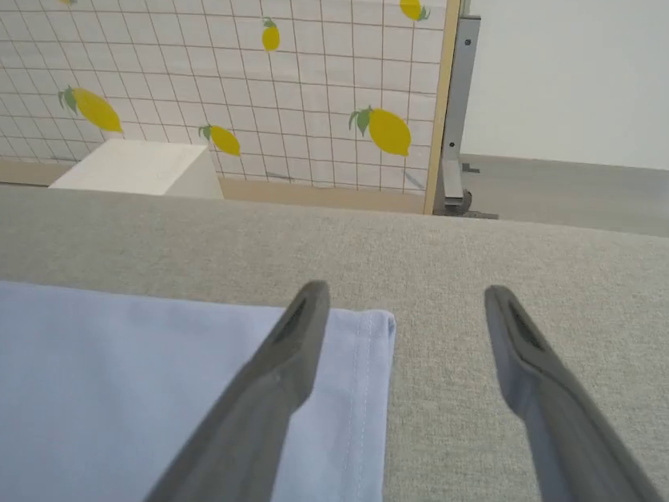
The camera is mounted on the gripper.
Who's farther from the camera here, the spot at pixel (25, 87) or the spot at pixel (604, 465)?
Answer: the spot at pixel (25, 87)
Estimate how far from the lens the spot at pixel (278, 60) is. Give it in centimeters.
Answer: approx. 70.7 cm
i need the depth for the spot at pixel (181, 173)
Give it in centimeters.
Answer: approx. 78.4 cm
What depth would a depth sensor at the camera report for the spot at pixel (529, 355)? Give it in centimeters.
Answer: approx. 7.7 cm
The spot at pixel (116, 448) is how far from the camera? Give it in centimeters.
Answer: approx. 18.0 cm
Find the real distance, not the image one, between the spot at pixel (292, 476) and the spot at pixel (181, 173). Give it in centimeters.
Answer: approx. 71.4 cm
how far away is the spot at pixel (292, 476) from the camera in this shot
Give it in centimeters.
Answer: approx. 16.4 cm
